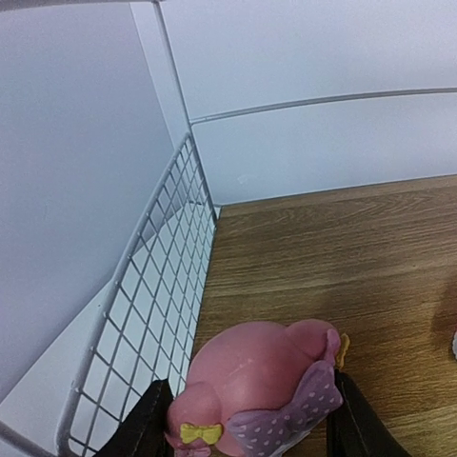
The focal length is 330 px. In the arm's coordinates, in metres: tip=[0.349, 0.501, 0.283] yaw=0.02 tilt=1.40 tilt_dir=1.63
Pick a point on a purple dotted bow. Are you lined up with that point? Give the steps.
Purple dotted bow: pixel (286, 417)
Where the gripper would land if it went straight down: (246, 395)
Gap right in the image ≈ 0.014 m
Gap up in the image ≈ -0.015 m
Image right, in the arm's axes = (cos(yaw), sin(yaw)) = (cos(0.02), sin(0.02)) = (1.000, 0.020)
Image up, in the arm's axes = (-sin(yaw), cos(yaw)) = (-0.020, 1.000)
Move = gap right × image right + gap up × image up = 0.014 × (1.000, 0.020) + (-0.015) × (-0.020, 1.000) = (0.014, -0.015) m
Goal = tip + move = (0.349, 0.501) + (0.014, -0.015) = (0.363, 0.486) m
Distance to move = √(0.014² + (-0.015)²) = 0.021 m
Lined up (within 0.02 m)? 0.021 ≥ 0.02, so no
